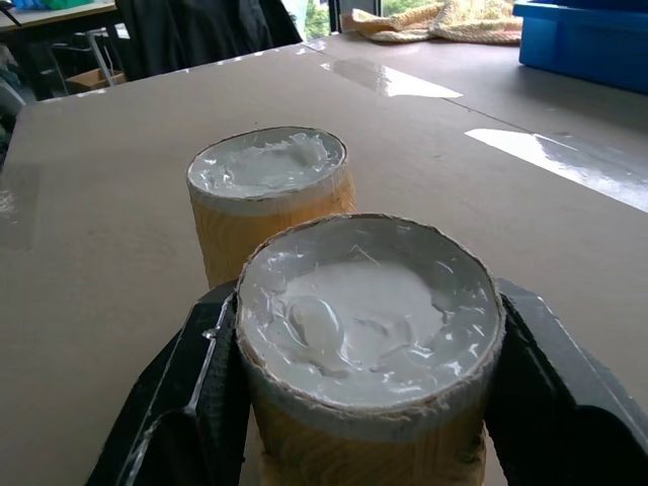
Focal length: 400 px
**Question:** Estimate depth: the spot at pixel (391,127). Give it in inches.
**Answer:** 14.2 inches

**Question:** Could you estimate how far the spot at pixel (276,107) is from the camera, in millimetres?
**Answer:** 431 millimetres

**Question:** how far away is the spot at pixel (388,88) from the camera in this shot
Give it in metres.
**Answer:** 0.447 metres

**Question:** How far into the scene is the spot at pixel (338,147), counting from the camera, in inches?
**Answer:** 5.4 inches

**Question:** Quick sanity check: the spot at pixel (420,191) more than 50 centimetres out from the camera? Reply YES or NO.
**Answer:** NO

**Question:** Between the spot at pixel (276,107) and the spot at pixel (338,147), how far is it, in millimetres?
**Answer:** 319 millimetres

